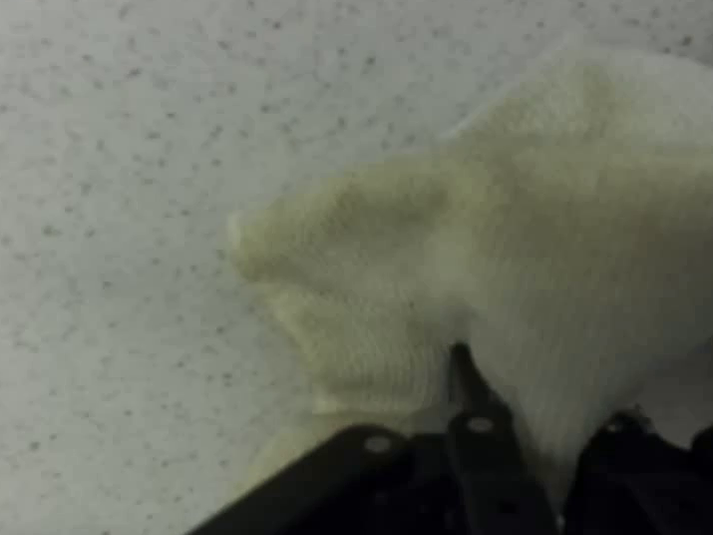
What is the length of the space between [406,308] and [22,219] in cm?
9.0

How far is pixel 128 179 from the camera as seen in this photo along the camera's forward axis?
0.547 ft

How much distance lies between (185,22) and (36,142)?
0.04 meters

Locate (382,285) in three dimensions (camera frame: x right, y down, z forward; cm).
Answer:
(0.6, 0.4, 15.5)

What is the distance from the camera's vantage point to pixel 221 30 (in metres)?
0.16

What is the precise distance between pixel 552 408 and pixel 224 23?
0.337ft

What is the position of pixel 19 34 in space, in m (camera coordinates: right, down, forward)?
(-0.069, -0.048, 0.154)

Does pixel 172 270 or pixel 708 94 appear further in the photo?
pixel 172 270

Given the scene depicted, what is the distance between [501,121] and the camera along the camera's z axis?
15.9cm

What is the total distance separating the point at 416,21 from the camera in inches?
6.25

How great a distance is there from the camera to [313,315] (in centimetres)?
15.9

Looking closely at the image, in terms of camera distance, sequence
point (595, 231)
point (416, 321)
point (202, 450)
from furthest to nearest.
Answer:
point (202, 450) → point (416, 321) → point (595, 231)

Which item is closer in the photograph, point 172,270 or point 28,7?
point 28,7

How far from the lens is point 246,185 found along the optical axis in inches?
6.69

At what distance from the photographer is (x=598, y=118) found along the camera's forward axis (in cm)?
15.2

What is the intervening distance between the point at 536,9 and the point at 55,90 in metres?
0.10

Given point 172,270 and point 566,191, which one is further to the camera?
point 172,270

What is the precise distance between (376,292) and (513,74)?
58 millimetres

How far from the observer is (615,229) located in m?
0.13

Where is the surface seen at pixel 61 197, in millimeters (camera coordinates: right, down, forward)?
(-67, -16, 167)

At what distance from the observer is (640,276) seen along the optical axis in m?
0.13

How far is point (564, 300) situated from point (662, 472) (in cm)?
3.9

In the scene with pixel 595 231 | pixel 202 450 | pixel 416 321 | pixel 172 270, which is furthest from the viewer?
pixel 202 450
